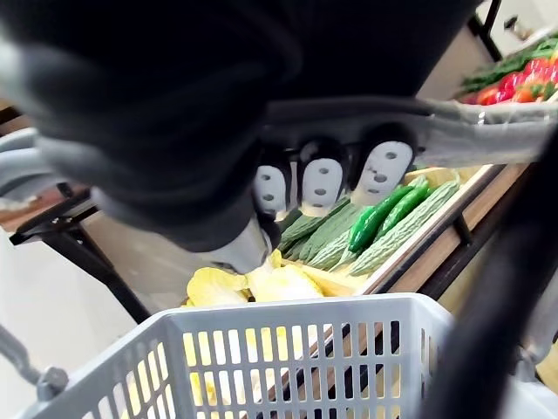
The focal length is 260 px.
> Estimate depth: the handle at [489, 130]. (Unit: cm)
7.7cm.
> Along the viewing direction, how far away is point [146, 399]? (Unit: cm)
25.5cm.
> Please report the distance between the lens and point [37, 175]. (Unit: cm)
7.6cm.
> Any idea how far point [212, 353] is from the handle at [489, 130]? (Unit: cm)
25.0cm.
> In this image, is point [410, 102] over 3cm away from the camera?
Yes.
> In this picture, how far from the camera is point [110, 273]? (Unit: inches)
28.3in.
